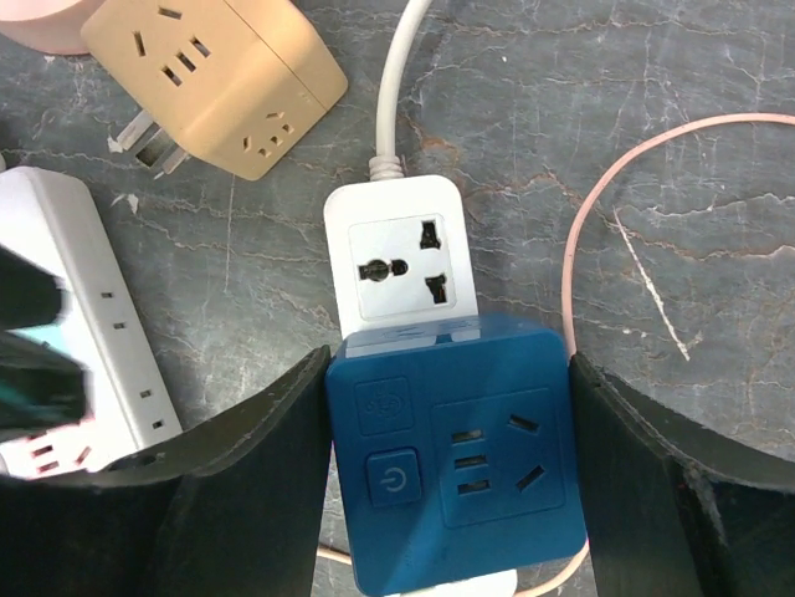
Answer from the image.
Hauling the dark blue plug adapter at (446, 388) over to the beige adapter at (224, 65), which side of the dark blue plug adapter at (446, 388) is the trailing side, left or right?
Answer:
right
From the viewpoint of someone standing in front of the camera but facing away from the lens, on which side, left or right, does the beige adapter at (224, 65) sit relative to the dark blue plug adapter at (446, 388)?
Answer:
left
